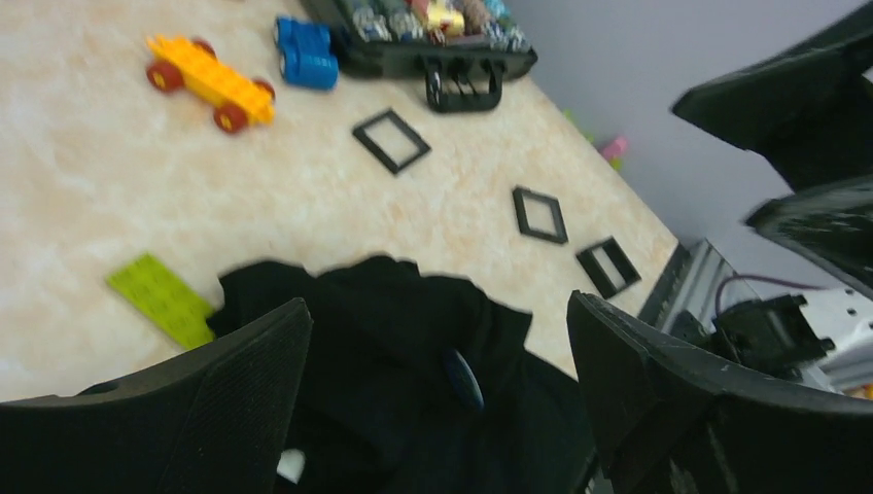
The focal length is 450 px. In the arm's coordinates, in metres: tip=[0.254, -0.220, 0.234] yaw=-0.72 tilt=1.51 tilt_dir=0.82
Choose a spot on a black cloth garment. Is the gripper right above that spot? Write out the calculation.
Black cloth garment: at (389, 436)
Where the gripper would land: (324, 417)
Offset right in the image: about 0.035 m
Offset up in the image: about -0.010 m
Image right, in the arm's axes = (cos(yaw), sin(yaw)) = (cos(-0.72), sin(-0.72)) = (0.752, -0.659)
Image up, in the arm's axes = (-sin(yaw), cos(yaw)) = (0.659, 0.752)
Move = offset right * image right + offset up * image up = 0.035 * (0.752, -0.659) + (-0.010) * (0.659, 0.752) = (0.020, -0.031) m
Target = tip + move = (0.254, -0.220) + (0.020, -0.031) = (0.274, -0.251) m
Length of the move = sqrt(0.020^2 + (-0.031)^2) = 0.037 m
Lined up (within 0.02 m)? 0.037 >= 0.02, so no
